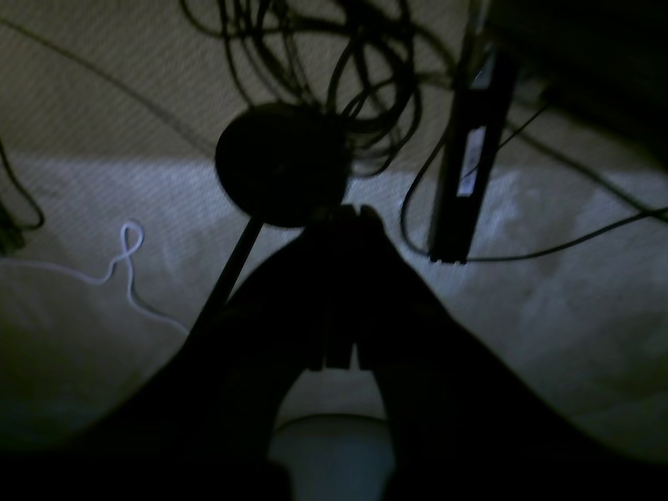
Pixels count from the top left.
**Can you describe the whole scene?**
The scene is poorly lit, with a dark gripper reaching in from the bottom over a pale, fabric-like surface. A round black object sits near a tangle of dark cables, and a long dark object with a lighter patch lies to the right. A thin pale cord curls across the left side, and the top right corner is very dark.

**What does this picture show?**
A dim view of a dark gripper over a pale surface, with a round black object, a dark bar-shaped object and tangled dark cables.

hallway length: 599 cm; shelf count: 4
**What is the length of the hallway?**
The hallway is 599 cm long.

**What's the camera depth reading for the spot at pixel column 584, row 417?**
Looking through the camera, the spot at pixel column 584, row 417 is about 1.22 m away.

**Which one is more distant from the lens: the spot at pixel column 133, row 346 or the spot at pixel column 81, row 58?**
Out of the spot at pixel column 133, row 346 and the spot at pixel column 81, row 58, the one further from the camera is the spot at pixel column 133, row 346.

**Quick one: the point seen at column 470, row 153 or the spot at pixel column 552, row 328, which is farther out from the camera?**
Looking at the spot at pixel column 552, row 328 and the point seen at column 470, row 153, the one further back is the spot at pixel column 552, row 328.

